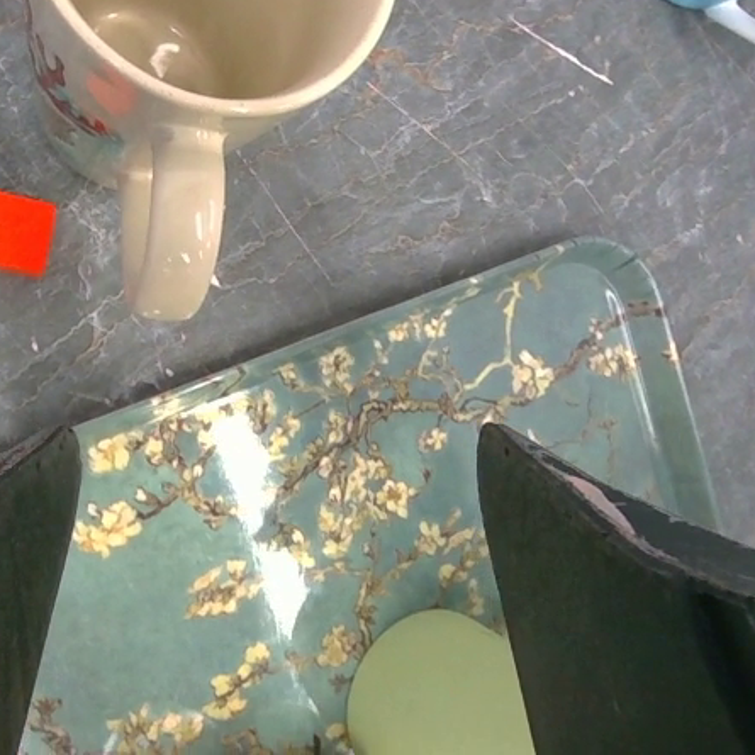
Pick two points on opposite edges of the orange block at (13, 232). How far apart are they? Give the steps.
Actual span ≈ 2.6 cm
Edges: (6, 270), (21, 197)
Span in pixels = sqrt((21 - 6)^2 + (270 - 197)^2) = 75 px
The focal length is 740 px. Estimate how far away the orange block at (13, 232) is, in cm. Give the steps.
Depth = focal length * actual span / span in pixels = 740 * 2.6 / 75 = 25.7 cm
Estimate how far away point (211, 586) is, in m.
0.299
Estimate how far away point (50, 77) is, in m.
0.199
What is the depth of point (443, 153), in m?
0.345
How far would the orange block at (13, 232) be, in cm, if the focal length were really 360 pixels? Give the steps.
Depth = focal length * actual span / span in pixels = 360 * 2.6 / 75 = 12.5 cm
